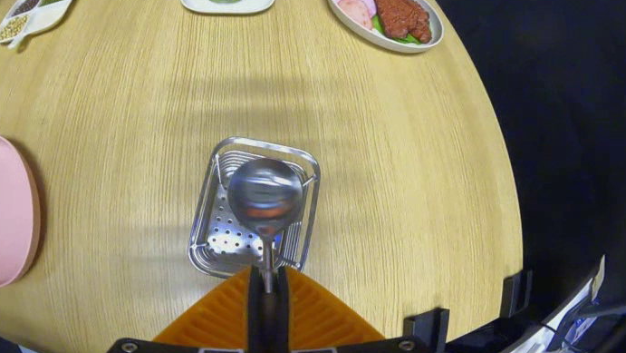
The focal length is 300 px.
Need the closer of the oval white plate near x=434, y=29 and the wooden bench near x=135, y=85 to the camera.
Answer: the wooden bench
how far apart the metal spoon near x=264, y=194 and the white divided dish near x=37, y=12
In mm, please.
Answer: 526 millimetres
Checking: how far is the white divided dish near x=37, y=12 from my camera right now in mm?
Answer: 243 millimetres
